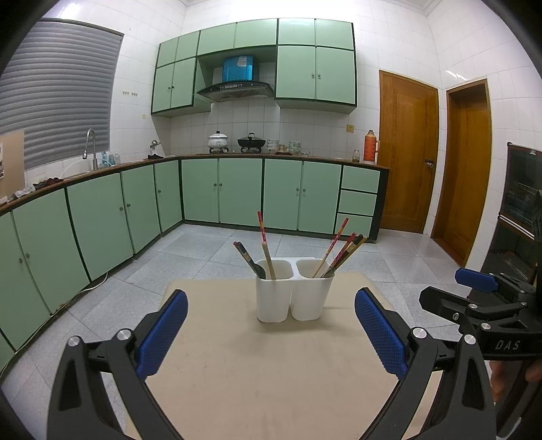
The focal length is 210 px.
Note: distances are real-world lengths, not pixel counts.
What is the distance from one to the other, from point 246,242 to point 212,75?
2.18 m

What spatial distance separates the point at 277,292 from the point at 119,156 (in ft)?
7.21

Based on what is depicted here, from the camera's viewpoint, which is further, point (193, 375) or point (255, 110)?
point (255, 110)

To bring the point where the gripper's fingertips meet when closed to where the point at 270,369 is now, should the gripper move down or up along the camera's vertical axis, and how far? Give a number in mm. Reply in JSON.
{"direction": "down", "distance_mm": 208}

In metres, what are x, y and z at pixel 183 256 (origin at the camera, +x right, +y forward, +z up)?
(-0.731, 1.609, -0.220)

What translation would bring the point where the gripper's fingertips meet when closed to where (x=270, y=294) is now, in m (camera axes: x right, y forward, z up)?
(0.000, 0.245, -0.086)

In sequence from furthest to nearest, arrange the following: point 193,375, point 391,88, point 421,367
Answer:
1. point 391,88
2. point 193,375
3. point 421,367

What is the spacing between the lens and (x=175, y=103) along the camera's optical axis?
1870 mm

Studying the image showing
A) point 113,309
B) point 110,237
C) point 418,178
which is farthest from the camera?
point 418,178

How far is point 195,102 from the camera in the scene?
1890mm

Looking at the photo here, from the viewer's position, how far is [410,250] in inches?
72.39

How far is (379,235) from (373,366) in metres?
2.20

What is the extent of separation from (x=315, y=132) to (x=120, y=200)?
2.08 metres

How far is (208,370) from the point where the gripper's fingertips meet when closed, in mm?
286

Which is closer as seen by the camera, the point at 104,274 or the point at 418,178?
the point at 104,274

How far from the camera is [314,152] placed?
2.25 meters

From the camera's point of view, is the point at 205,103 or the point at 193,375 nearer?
the point at 193,375

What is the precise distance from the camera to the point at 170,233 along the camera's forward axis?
203.7cm

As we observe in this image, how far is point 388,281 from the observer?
1378 mm

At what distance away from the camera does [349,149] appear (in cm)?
215.3

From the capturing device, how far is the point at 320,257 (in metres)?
1.71

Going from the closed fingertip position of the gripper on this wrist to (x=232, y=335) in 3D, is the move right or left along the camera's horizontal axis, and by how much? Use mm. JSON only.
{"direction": "left", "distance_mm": 78}

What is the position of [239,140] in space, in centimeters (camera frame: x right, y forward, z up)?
(-33.5, 202.9, 94.4)

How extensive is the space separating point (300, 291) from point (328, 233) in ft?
5.67

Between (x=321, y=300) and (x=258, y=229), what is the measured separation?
177.8cm

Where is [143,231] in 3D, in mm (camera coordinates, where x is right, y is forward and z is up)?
(-1120, 1573, -7)

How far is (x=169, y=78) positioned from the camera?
5.729 feet
